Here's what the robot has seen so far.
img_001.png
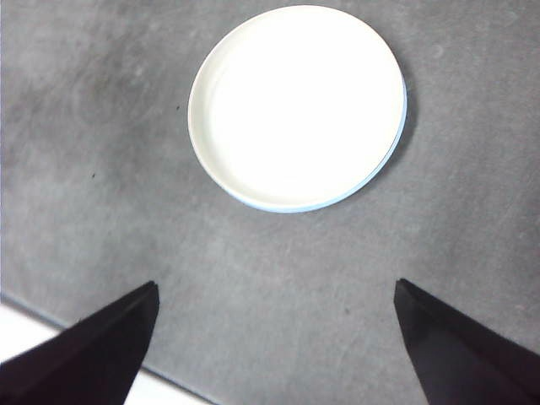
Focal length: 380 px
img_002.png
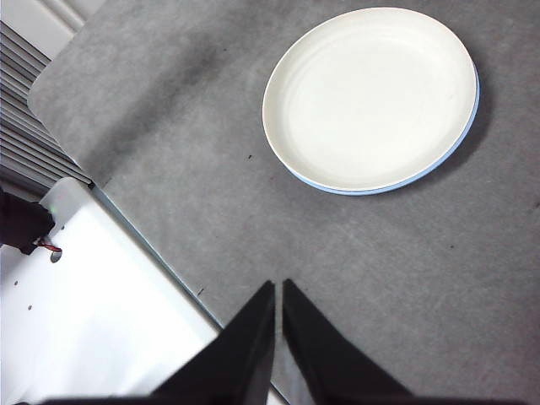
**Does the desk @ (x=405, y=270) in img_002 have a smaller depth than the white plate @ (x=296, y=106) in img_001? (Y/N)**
Y.

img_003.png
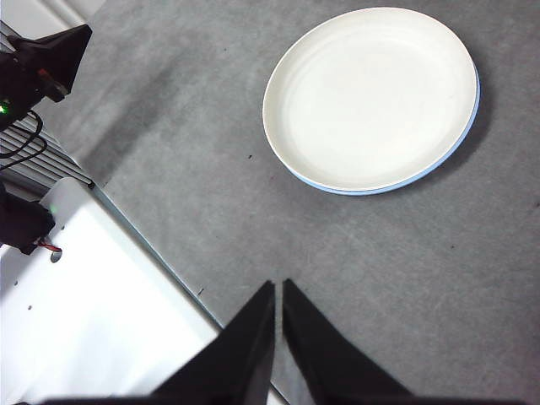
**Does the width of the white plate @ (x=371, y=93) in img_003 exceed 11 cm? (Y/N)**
Y.

